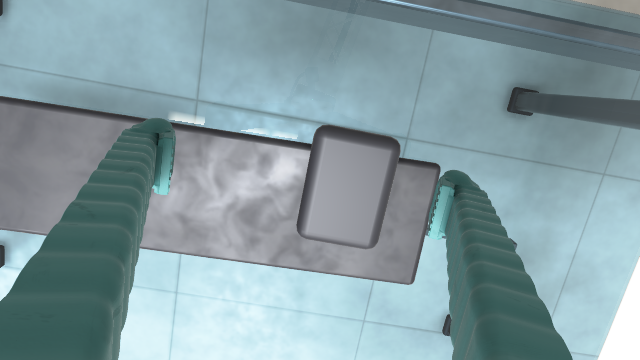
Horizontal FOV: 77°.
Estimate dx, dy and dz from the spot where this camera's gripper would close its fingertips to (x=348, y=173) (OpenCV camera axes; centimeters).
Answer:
(3.5, -0.2, 5.5)

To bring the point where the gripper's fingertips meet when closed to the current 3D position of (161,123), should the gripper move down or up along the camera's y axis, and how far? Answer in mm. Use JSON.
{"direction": "up", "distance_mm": 35}

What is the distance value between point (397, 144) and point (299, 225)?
4.54 inches

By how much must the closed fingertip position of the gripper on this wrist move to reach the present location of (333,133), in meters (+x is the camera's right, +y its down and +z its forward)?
(0.022, -0.037, 0.047)

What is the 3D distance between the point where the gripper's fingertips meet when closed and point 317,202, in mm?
66

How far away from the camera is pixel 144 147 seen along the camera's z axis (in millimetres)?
226

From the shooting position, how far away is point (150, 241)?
15.58 inches

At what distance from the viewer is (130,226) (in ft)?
0.432

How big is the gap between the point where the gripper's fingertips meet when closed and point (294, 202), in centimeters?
9.0

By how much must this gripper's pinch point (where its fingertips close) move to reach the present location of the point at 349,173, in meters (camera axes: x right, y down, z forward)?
(0.036, -0.002, 0.055)

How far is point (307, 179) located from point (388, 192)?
0.244 feet

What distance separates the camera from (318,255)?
40.3cm

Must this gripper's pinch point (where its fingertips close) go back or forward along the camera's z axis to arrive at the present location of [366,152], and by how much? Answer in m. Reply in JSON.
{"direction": "forward", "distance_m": 0.051}

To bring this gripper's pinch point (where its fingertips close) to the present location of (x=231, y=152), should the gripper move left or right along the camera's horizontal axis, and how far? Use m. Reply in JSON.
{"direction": "left", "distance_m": 0.072}

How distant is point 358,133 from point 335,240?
10.1cm

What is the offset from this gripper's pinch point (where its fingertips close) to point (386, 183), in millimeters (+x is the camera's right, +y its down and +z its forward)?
(70, 7, 59)

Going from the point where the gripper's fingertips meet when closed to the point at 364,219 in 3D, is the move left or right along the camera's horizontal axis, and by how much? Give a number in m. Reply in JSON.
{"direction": "right", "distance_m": 0.051}

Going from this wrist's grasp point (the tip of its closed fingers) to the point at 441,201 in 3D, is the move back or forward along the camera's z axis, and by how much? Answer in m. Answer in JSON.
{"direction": "back", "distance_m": 0.037}

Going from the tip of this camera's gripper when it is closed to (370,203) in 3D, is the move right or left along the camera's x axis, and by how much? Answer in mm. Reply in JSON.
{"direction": "right", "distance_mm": 56}

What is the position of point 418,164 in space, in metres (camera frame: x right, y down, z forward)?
(0.093, -0.015, 0.383)
